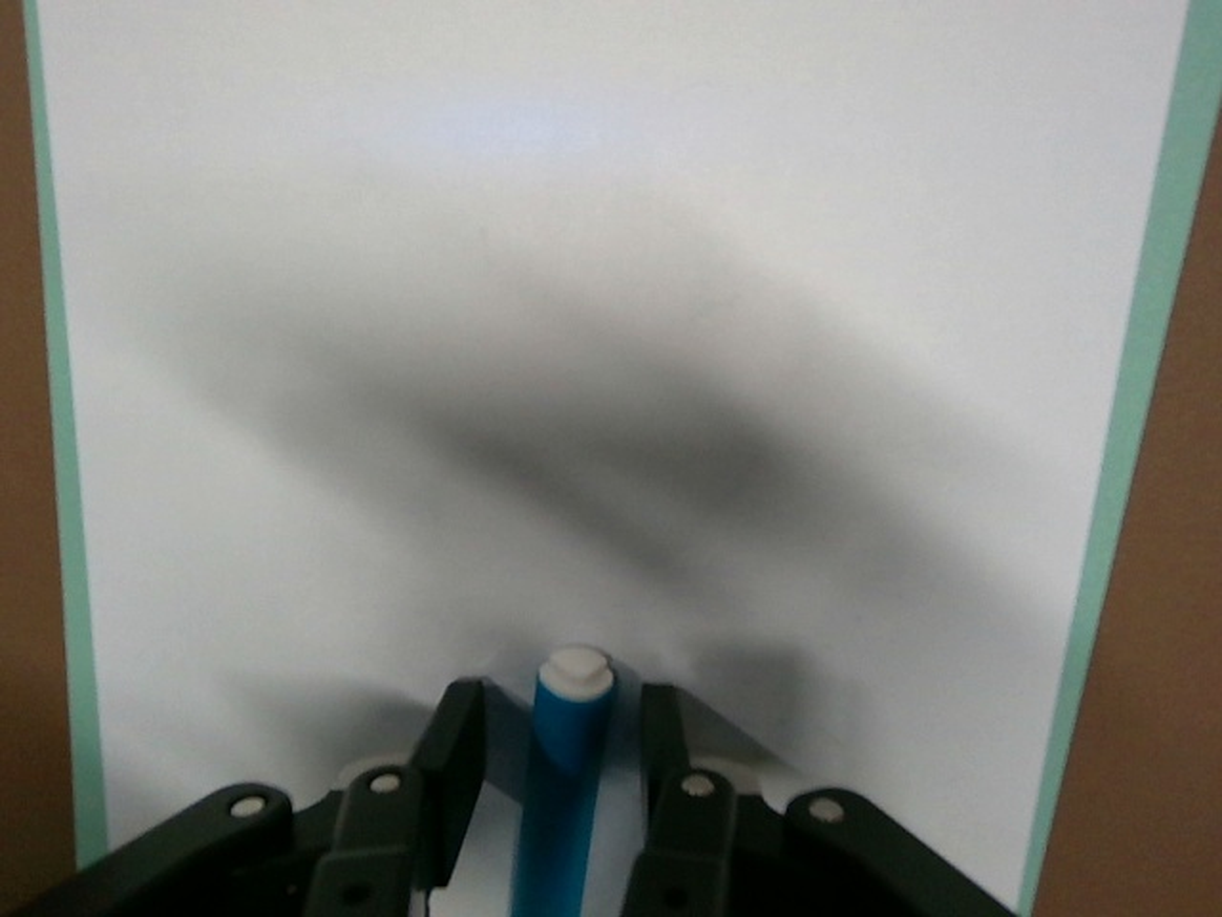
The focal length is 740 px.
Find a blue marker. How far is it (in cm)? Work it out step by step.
Pixel: (575, 686)
Edge pixels: (528, 779), (596, 787)
Size in pixels = √((596 - 528)² + (787 - 779)²) = 68 px
Actual size ≈ 1.5 cm
Depth = focal length · actual size / size in pixels = 740 · 1.5 / 68 = 16.3 cm
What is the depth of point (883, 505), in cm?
14.9
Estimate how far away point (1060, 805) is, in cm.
16.0
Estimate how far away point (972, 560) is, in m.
0.15
